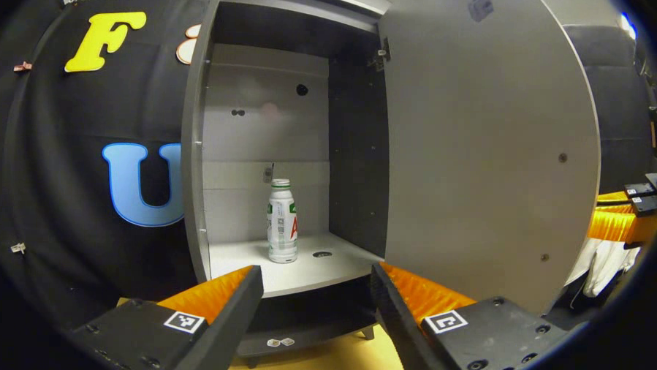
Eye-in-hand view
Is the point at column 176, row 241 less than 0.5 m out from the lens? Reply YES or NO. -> NO
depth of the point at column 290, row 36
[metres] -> Close to 0.461 m.
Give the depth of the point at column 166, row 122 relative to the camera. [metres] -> Roughly 0.608 m.
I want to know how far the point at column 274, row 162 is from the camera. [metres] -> Approximately 0.610 m.
